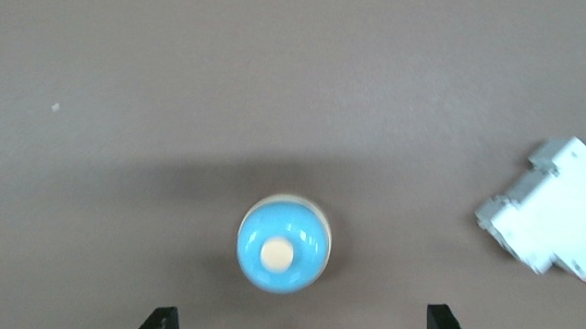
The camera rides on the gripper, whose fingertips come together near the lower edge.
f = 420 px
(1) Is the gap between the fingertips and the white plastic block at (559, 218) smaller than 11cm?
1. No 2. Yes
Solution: 1
